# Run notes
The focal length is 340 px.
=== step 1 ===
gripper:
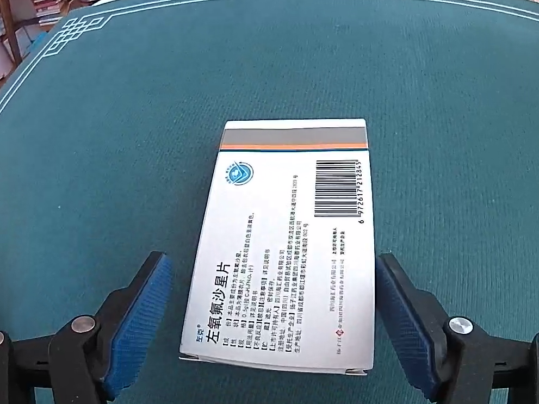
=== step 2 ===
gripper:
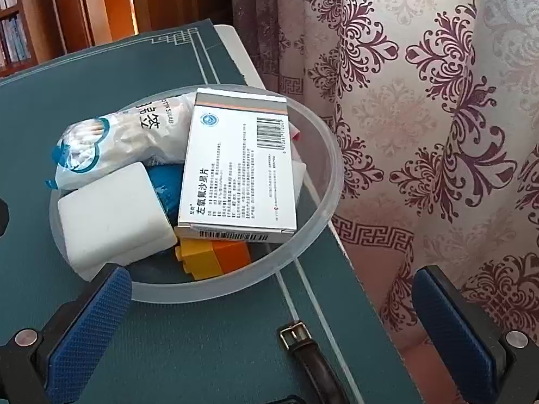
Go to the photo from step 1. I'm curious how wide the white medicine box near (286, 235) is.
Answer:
roughly 2.5 inches
